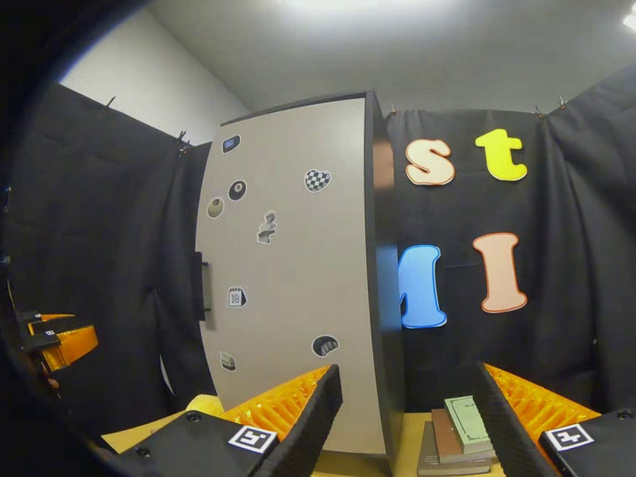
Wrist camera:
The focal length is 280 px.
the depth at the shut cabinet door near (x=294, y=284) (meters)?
around 0.459m
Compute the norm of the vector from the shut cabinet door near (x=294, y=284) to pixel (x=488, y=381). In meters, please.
around 0.380m
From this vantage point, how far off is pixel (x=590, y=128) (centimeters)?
around 52.0cm
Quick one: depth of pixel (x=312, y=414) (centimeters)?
around 10.1cm
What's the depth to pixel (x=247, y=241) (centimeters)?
around 50.2cm
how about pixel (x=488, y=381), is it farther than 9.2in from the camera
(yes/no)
no
